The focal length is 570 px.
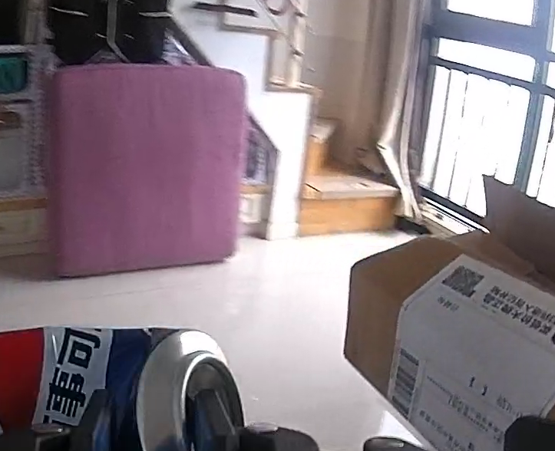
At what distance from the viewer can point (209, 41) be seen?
7.106 feet

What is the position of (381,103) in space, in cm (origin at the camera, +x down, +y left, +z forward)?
(-64.9, -57.5, 300.6)

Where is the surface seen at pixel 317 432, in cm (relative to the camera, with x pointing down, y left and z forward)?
(54.2, -12.0, 145.2)

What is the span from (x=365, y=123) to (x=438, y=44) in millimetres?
610

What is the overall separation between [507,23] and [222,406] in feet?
9.287

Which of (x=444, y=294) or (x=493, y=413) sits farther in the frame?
(x=444, y=294)

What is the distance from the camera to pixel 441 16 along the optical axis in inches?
111.83

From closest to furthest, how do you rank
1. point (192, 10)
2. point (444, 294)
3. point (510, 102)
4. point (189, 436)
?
point (189, 436) < point (444, 294) < point (192, 10) < point (510, 102)

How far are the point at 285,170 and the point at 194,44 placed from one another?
2.338 feet

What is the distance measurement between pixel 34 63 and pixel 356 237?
5.605ft

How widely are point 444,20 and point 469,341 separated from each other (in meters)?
2.982

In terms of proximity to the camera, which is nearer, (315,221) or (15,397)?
(15,397)

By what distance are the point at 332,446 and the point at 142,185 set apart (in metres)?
1.131

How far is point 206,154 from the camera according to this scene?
2.113 m

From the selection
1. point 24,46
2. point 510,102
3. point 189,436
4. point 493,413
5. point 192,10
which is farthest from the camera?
point 510,102

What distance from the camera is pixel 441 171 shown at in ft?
9.762

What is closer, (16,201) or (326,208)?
(16,201)

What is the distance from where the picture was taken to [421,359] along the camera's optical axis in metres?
0.211

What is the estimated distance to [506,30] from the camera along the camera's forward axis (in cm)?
251.5

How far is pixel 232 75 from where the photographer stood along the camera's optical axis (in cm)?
211.1

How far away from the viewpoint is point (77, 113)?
5.983ft

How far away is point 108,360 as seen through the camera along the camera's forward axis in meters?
0.136

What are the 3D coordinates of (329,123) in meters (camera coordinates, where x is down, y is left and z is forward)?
(-0.549, -0.292, 3.056)
